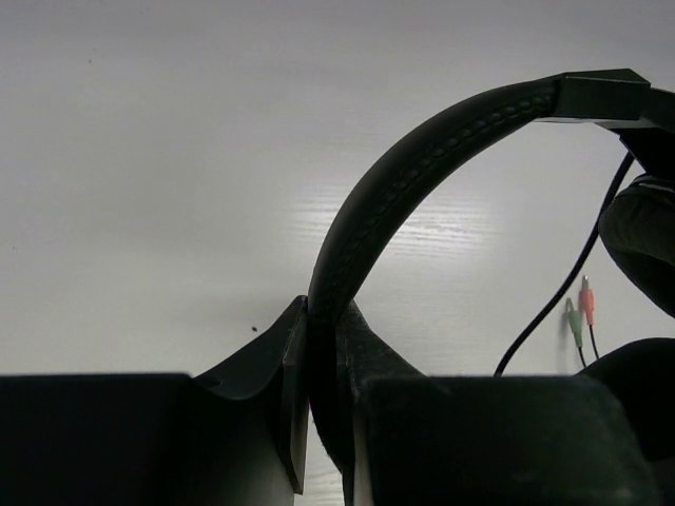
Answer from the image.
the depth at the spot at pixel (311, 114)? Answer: 0.36 m
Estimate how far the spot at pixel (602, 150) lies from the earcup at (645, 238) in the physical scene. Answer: 0.35 m
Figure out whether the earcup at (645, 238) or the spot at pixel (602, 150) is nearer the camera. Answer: the earcup at (645, 238)
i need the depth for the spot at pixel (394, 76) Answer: 0.38 m
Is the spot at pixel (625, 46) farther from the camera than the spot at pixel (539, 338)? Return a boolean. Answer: true
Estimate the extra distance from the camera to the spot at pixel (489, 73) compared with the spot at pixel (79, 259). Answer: 0.09 m
